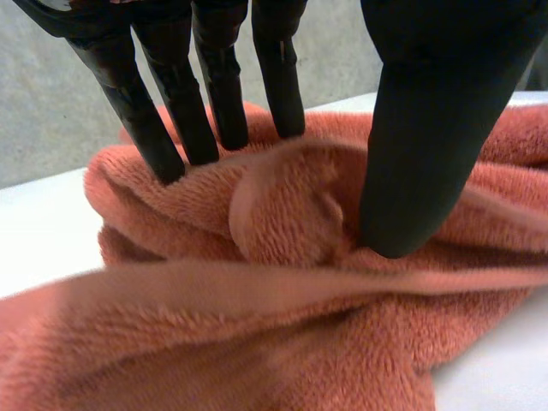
Prompt: Which is at a greater distance from the camera, pixel (41,134) or pixel (343,41)?
Response: pixel (343,41)

Prompt: Compute the norm of the vector from pixel (341,80) to pixel (41,134).
Response: approximately 65.1 centimeters

Prompt: I'd like the distance from the camera to pixel (324,33).
Response: approximately 77.2 centimeters

